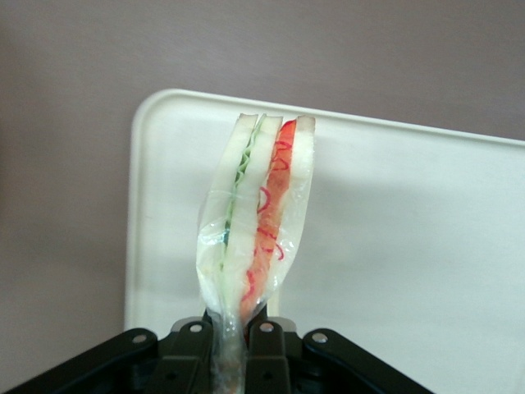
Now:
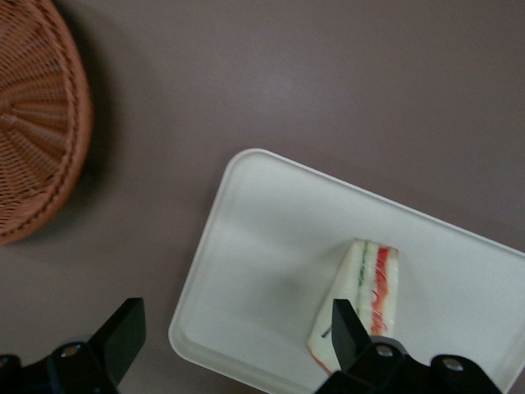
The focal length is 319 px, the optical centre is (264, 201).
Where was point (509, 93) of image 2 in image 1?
out of view
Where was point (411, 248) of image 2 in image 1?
[409, 178]
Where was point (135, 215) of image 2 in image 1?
[41, 225]
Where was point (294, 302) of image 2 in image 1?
hidden
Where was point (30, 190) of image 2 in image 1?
out of view
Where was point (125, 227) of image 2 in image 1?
[32, 244]
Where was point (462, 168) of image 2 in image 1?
[454, 51]
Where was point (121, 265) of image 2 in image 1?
[45, 293]
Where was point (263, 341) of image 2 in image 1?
hidden
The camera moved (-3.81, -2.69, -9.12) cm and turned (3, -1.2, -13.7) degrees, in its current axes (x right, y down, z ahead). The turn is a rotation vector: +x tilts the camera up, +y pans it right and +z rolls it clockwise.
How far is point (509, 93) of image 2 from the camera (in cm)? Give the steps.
In image 1: out of view, so can't triangulate
Depth by eye ~ 30.6 cm
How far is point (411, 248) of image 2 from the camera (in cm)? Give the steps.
In image 1: (409, 178)
Lens distortion: small
Corrected for the turn = (409, 178) rotated by (-3, 1.2, 13.7) degrees = (416, 231)
Disparity in y = 231 - 248 = -17 px
Pixels from centre = 231 - 201 = 30 px
Depth = (focal length * move down - pixels from centre * move ahead) / disparity = (319 * (-2.69) - 30 * (-9.12)) / (-17) = (-858.11 - (-273.6)) / (-17) = -584.51 / (-17) = 34.4 cm
